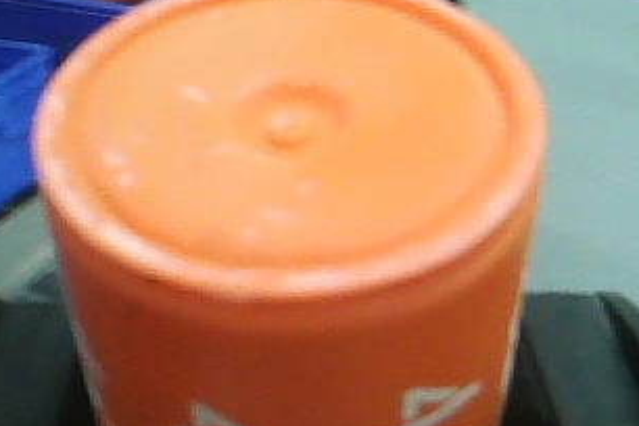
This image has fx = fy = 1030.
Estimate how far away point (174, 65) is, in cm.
9.6
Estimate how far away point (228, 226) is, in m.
0.08
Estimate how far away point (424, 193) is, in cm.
8.2
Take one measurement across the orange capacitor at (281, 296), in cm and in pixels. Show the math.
Physical size ≈ 3.9 cm
Edge pixels: (67, 296), (521, 296)
Apparent size = 521 − 67 = 454 px
